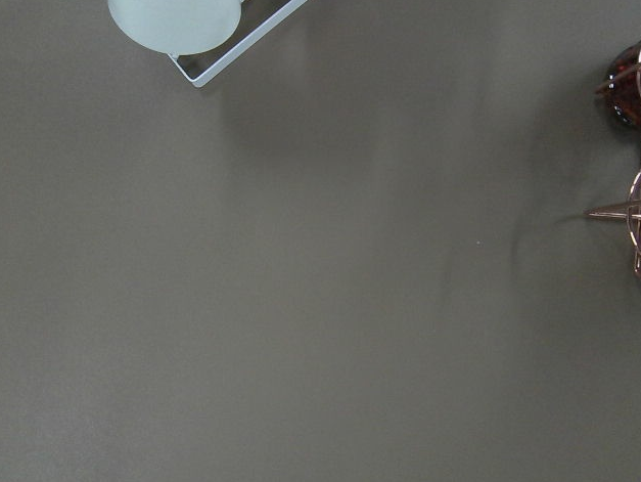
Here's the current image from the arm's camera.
What's the depth of the surface at (30, 170) in this frame? I need it in millimetres. Number only. 372
Depth of the surface at (461, 248) from the viewer? I need it in millimetres. Number only. 352
What's the depth to the surface at (560, 453)? I need it in millimetres. Number only. 347
Find the distance between the surface at (584, 145) and the camera. I need it in millimetres. Number only. 347
